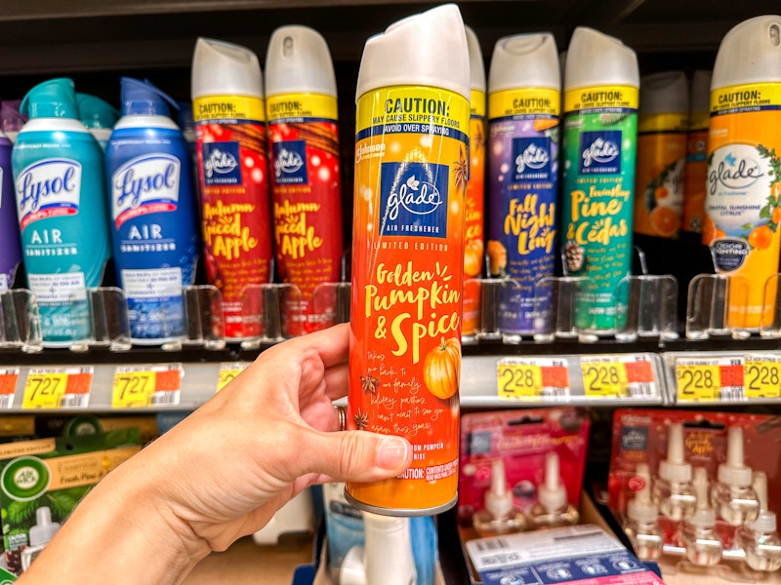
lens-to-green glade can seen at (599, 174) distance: 52.1 cm
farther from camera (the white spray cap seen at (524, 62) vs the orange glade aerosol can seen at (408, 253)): the white spray cap
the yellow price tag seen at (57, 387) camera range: 52.3 cm
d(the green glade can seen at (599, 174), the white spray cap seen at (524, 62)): 9.2 cm
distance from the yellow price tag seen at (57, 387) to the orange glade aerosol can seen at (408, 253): 28.1 cm
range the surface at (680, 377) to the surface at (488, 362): 13.1 cm
